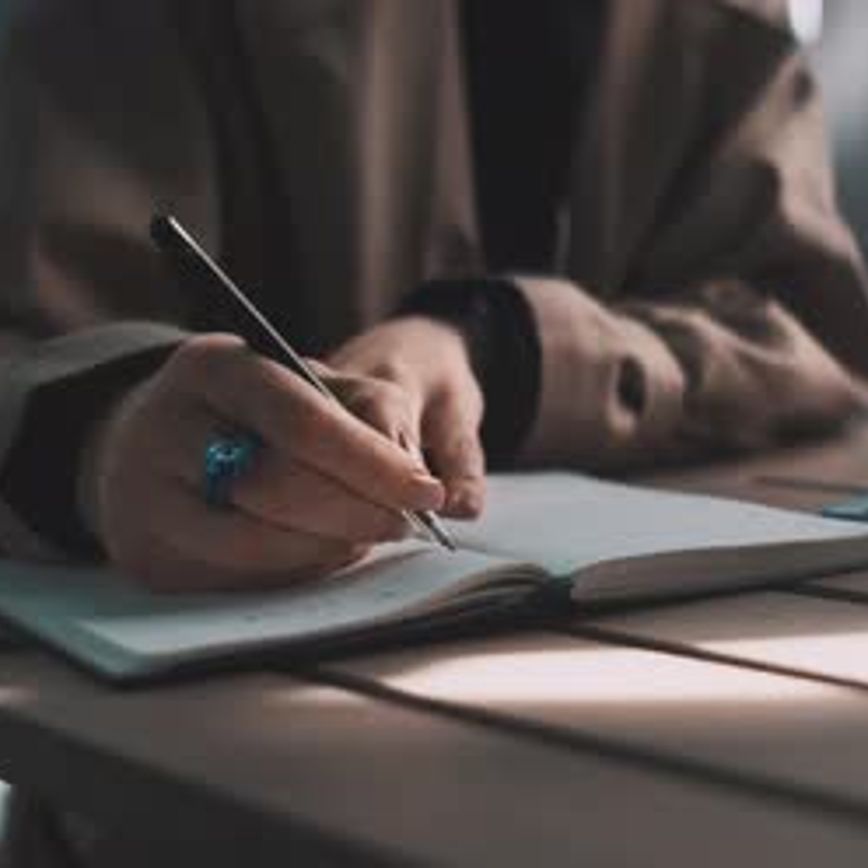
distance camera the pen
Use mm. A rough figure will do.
The distance from the camera to the pen is 733 millimeters.
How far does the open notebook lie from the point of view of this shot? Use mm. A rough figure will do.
In camera coordinates, the open notebook has a depth of 726 millimeters.
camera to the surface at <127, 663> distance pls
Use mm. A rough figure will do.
Looking through the camera, the surface at <127, 663> is about 670 millimeters away.
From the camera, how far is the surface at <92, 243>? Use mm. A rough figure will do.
The surface at <92, 243> sits 997 millimeters from the camera.
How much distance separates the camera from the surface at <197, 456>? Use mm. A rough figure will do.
The image puts the surface at <197, 456> at a depth of 744 millimeters.
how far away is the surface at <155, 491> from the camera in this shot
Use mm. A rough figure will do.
Relative to the camera, the surface at <155, 491> sits at a depth of 741 millimeters.
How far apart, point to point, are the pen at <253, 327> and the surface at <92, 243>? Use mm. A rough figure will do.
The real-world distance between the pen at <253, 327> and the surface at <92, 243> is approximately 278 millimeters.
